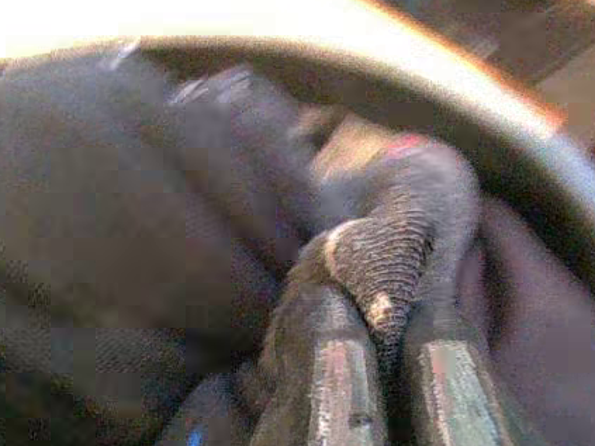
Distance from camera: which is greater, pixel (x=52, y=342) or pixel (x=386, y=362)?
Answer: pixel (x=52, y=342)
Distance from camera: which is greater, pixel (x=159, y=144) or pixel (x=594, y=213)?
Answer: pixel (x=594, y=213)
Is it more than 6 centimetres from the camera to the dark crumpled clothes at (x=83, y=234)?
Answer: yes
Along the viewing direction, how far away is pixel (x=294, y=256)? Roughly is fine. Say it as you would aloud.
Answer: ten centimetres
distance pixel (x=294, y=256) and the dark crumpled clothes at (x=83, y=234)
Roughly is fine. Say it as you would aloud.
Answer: four centimetres
